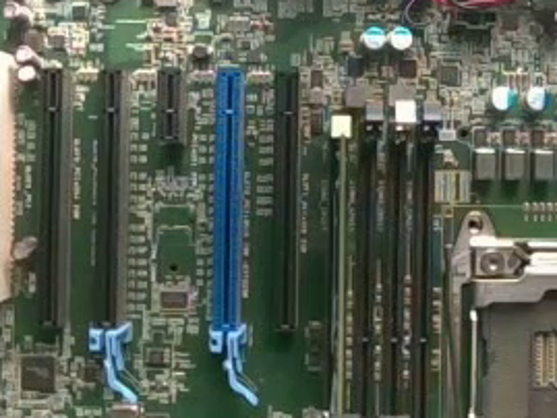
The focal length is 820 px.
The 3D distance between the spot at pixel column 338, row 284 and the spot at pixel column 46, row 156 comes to 11.2 centimetres.
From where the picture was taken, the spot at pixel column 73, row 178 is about 29.9 centimetres away.
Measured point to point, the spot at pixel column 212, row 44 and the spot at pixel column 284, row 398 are 13.0 centimetres apart.
